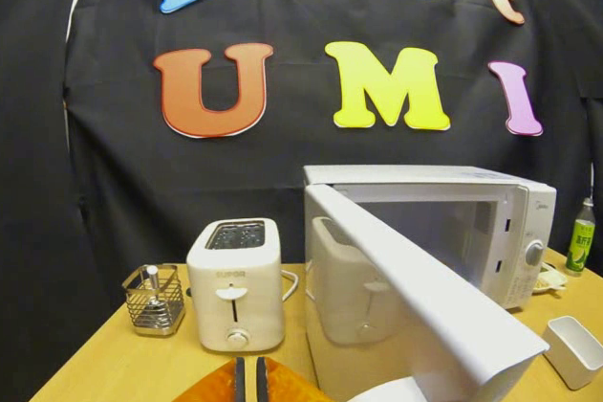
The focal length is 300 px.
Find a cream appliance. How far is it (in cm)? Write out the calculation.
Pixel: (235, 252)
Endpoints: (190, 289), (281, 283)
Span in the image = √((281 − 190)² + (289 − 283)²) = 91 px
Real span ≈ 11.2 cm
Distance = focal length × real span ÷ span in the image = 300 × 11.2 ÷ 91 = 36.9 cm
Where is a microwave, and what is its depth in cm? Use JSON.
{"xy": [468, 211], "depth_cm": 42.9}
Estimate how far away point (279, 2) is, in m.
0.60
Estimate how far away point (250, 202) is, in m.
0.73
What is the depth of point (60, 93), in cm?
58.6
